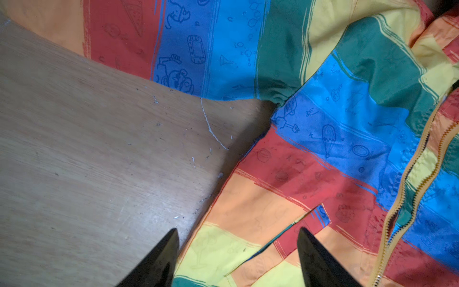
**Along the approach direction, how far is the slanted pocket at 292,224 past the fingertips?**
6.5 centimetres.

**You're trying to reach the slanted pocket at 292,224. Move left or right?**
Right.

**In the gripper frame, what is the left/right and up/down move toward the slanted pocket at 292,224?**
Right by 7.2 centimetres; down by 7.6 centimetres.

